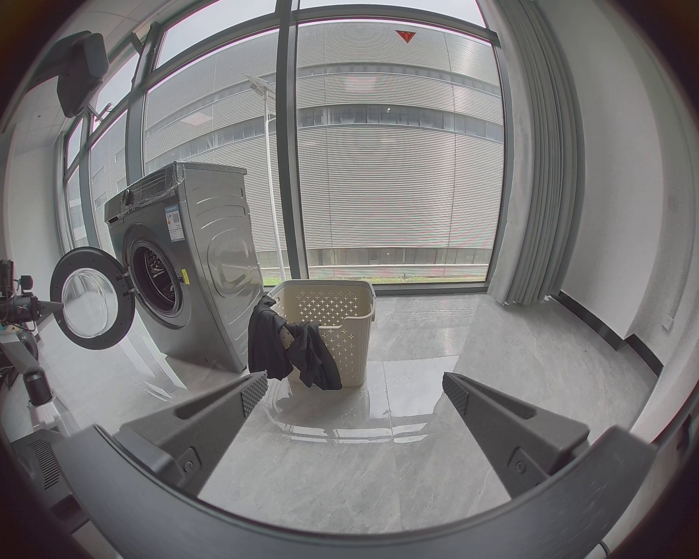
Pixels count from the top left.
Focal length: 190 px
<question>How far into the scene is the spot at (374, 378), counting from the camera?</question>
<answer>28.1 in from the camera.</answer>
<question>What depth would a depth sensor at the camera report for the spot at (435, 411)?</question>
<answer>Around 21.8 in.</answer>
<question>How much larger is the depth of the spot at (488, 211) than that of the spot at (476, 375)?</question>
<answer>Looks like 19.1 in.</answer>
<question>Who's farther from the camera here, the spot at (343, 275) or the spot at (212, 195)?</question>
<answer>Probably the spot at (343, 275).</answer>
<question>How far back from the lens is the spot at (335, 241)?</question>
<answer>The depth is 49.9 in.</answer>
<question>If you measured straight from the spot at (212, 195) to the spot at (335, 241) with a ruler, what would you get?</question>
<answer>I'd say 32.3 in.</answer>
